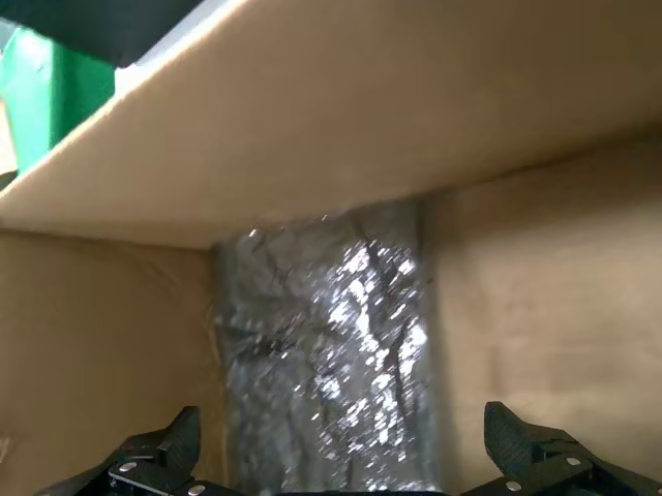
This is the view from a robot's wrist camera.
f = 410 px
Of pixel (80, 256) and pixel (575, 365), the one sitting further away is pixel (80, 256).
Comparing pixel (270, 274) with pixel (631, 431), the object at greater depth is pixel (270, 274).
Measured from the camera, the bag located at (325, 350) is 25 cm away.
